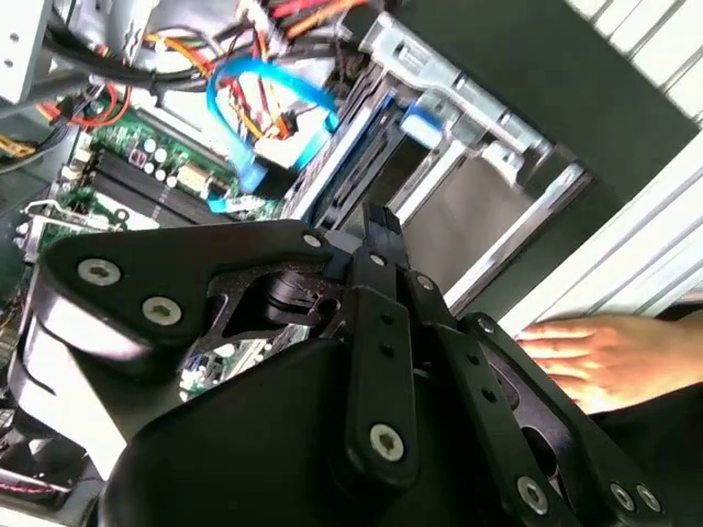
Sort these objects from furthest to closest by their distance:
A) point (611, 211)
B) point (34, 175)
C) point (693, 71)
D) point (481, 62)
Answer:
point (34, 175) > point (693, 71) > point (611, 211) > point (481, 62)

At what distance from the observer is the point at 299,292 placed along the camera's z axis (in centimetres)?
11.3

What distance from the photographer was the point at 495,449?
0.07 meters

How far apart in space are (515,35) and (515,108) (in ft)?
0.08

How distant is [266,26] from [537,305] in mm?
365

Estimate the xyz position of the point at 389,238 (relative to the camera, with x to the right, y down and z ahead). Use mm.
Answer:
(13, -8, 145)

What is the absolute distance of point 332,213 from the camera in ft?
0.65

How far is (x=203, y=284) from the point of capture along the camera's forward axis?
0.08 m

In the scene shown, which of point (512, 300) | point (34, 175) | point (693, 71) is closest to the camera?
point (512, 300)

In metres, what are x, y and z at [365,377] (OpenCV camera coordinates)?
(0.003, 0.020, 0.074)

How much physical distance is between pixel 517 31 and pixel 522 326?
0.34 m

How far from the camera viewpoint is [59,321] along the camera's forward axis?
6.6cm

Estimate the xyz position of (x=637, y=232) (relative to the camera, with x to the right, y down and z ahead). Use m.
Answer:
(0.250, -0.026, 0.375)

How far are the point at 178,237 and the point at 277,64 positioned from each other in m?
0.18

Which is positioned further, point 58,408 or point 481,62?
point 481,62

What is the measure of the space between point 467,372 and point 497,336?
3.3 centimetres

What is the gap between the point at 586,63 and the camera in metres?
0.15

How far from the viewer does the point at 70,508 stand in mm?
314

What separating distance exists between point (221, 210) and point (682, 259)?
0.40 meters

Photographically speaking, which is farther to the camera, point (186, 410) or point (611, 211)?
point (611, 211)

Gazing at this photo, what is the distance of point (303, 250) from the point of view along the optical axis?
0.11 metres

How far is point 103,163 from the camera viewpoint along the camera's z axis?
0.32 metres

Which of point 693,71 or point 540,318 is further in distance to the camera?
point 540,318
